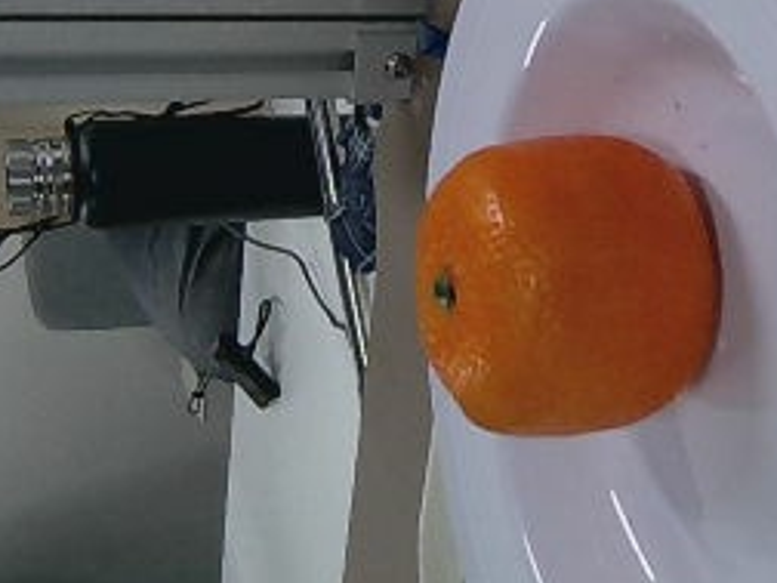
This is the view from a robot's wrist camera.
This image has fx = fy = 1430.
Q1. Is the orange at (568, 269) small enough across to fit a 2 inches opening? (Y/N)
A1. N

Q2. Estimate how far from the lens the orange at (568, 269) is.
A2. It's roughly 11.8 inches from the lens.

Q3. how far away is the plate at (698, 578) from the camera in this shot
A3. Maybe 13.0 inches.

